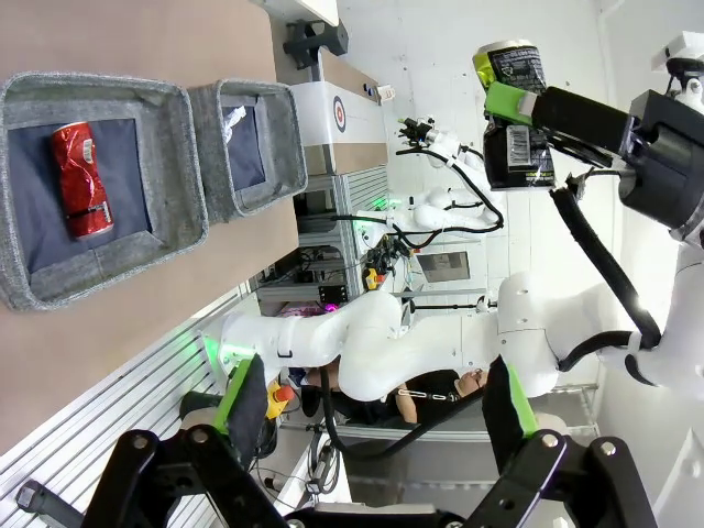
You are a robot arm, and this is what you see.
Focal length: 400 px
Looking through the camera, the spot at pixel (195,21) is about 569 mm away.
In this image, the depth of the spot at pixel (442,472) is roughly 2915 mm.
The spot at pixel (408,91) is at a depth of 3073 mm.
